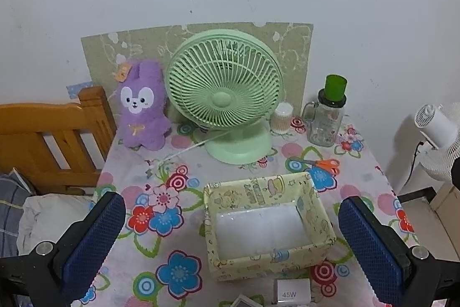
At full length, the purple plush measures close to 21.6 cm.
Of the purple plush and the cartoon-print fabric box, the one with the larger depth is the purple plush.
